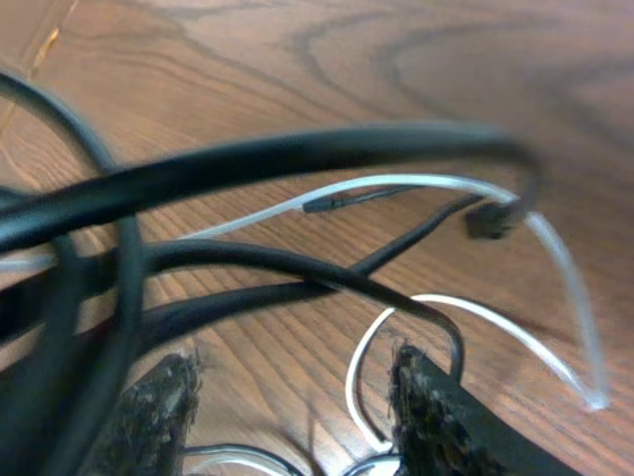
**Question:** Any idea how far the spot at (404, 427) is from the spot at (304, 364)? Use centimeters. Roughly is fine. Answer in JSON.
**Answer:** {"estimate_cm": 18}

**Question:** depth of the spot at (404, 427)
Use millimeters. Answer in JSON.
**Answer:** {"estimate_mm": 88}

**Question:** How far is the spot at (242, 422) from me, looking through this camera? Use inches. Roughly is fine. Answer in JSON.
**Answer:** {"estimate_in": 11}

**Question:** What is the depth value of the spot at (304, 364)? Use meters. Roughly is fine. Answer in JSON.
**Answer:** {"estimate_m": 0.26}

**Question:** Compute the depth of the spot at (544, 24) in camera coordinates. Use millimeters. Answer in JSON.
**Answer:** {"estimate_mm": 258}

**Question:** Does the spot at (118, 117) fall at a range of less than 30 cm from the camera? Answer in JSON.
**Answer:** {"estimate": false}

